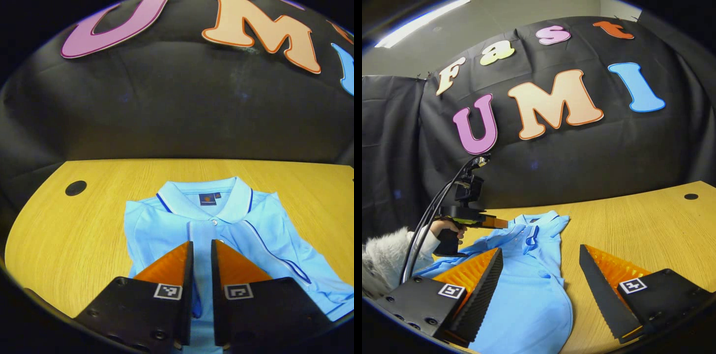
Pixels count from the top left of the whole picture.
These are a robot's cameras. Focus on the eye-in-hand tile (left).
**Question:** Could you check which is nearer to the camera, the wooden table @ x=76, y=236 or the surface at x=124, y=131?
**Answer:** The wooden table @ x=76, y=236 is in front.

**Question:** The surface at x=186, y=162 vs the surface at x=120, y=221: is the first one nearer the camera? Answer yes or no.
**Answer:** no

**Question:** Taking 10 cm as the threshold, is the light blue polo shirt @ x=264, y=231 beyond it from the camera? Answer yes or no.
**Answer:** yes

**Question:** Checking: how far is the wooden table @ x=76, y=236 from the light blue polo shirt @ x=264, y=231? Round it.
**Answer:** 27 cm or so.

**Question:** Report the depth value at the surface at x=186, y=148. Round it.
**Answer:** Its depth is about 37 cm.

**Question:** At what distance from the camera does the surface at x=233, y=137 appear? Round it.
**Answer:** Roughly 34 cm from the viewpoint.

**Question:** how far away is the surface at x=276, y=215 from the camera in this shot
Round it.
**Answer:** About 19 cm from the camera.

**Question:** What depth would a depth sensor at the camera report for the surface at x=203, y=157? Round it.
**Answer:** Somewhere near 39 cm.

